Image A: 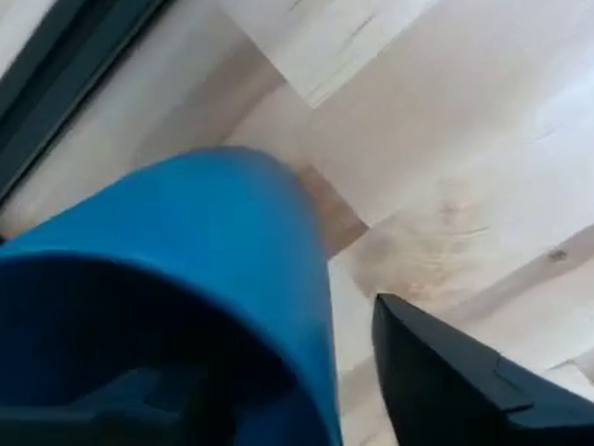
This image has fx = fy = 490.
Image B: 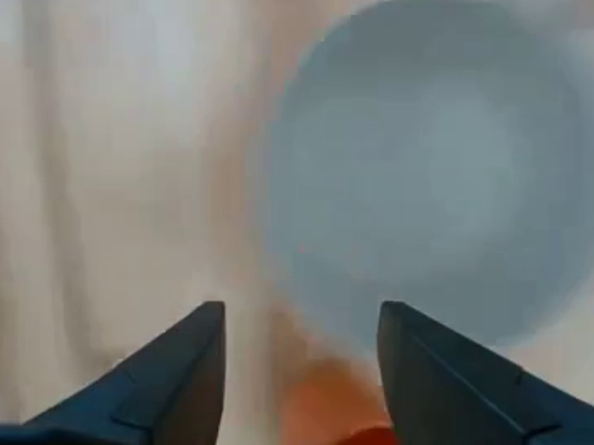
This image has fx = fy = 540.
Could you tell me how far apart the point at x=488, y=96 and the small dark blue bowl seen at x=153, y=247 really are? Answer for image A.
5.0 inches
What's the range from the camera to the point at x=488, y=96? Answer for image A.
6.2 inches
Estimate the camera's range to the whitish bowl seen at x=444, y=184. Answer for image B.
11.8 inches
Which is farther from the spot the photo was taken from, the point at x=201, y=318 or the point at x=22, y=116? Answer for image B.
The point at x=22, y=116
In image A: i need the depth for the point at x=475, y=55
6.0 inches
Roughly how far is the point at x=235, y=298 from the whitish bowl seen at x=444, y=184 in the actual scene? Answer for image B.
5.3 inches
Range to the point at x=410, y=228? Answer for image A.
7.0 inches
